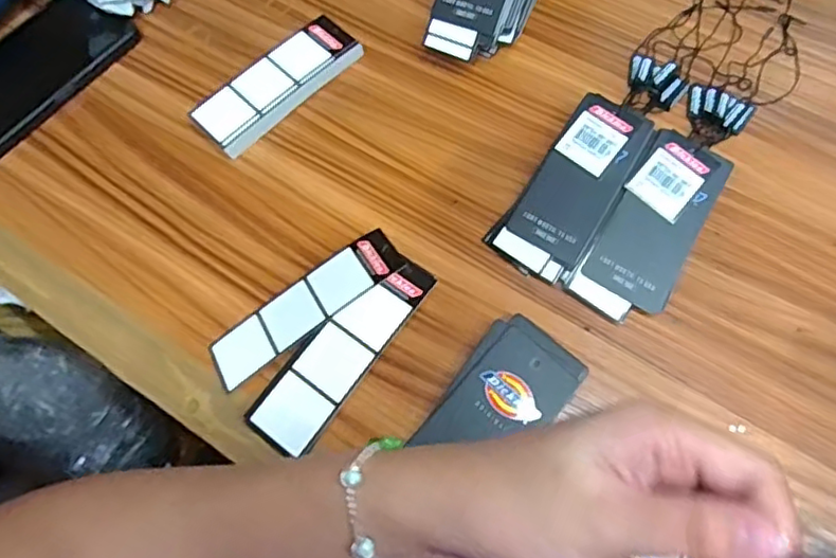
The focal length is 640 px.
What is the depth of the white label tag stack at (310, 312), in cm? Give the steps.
Endpoints: (216, 370), (390, 242)
Physical size: about 12.6 cm
Size in pixels = sqrt((390 - 216)^2 + (370 - 242)^2) = 216 px
Distance from the camera = focal length * physical size / size in pixels = 640 * 12.6 / 216 = 37.3 cm
